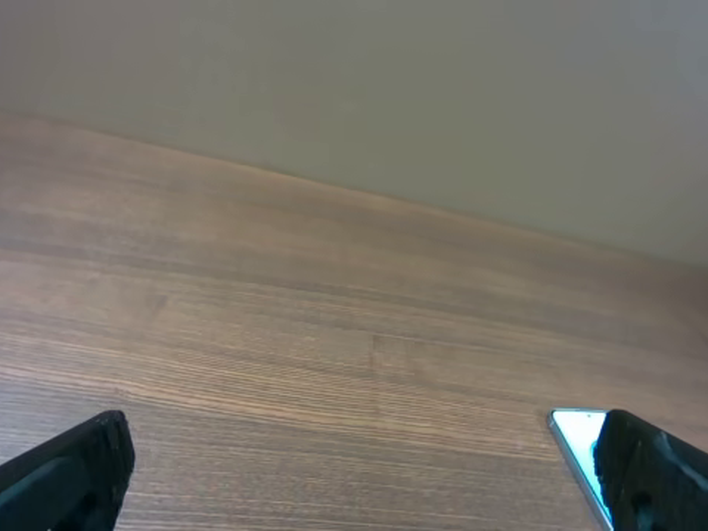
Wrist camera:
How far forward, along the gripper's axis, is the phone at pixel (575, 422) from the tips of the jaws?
~20.3 cm
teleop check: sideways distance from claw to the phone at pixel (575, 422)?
Right 15.8 cm
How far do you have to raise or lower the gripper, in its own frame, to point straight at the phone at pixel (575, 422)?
Down 19.4 cm
